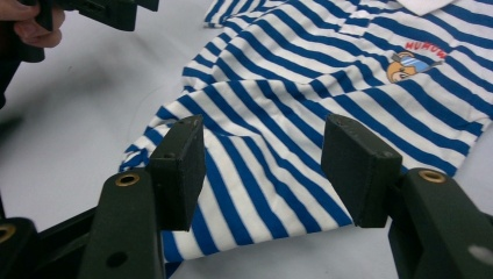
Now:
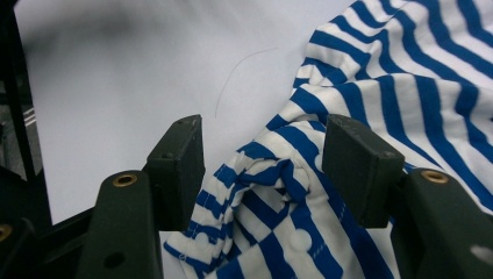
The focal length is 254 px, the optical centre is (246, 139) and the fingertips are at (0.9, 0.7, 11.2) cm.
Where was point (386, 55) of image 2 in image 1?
[229, 72]
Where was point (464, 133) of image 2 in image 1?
[277, 109]
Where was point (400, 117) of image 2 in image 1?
[233, 109]
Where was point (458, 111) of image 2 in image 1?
[268, 96]
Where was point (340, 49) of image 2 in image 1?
[195, 76]
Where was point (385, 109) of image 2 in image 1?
[219, 106]
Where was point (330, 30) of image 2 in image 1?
[192, 65]
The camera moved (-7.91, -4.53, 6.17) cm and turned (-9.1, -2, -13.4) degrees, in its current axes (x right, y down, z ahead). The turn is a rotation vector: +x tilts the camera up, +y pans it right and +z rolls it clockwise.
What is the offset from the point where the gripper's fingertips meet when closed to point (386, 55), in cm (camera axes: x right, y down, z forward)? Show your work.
In image 1: (229, 72)
Lens distortion: small
Corrected for the turn = (229, 72) rotated by (9.1, 2, 13.4) degrees = (259, 26)
Parallax in x = 259 − 386 = -127 px
Pixels from centre = 259 − 246 = 13 px
Depth = (focal length × move right − pixels from centre × move ahead) / parallax = (254 × (-7.91) − 13 × 6.17) / (-127) = (-2009.14 − 80.21) / (-127) = -2089.35 / (-127) = 16.5 cm
Right of the camera = (x − centre x) × depth / focal length = (386 − 246) × 16.5 / 254 = 9.1 cm
Down from the camera = (y − centre y) × depth / focal length = (55 − 139) × 16.5 / 254 = -5.5 cm
From the fingertips = (right, down, depth) − fingertips = (9.1, -5.5, 16.5) − (0.9, 0.7, 11.2) = (8.2, -6.2, 5.3) cm
Would the fingertips close on that exact spot? no
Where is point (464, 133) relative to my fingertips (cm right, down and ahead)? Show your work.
In image 1: (277, 109)
Lens distortion: small
Corrected for the turn = (277, 109) rotated by (9.1, 2, 13.4) degrees = (298, 77)
Parallax in x = 298 − 464 = -166 px
Pixels from centre = 298 − 246 = 52 px
Depth = (focal length × move right − pixels from centre × move ahead) / parallax = (254 × (-7.91) − 52 × 6.17) / (-166) = (-2009.14 − 320.84) / (-166) = -2329.98 / (-166) = 14.0 cm
Right of the camera ≈ 12.2 cm
Down from the camera ≈ -0.3 cm
From the fingertips = (right, down, depth) − fingertips = (12.2, -0.3, 14.0) − (0.9, 0.7, 11.2) = (11.3, -1.0, 2.8) cm
Would the fingertips close on that exact spot? no
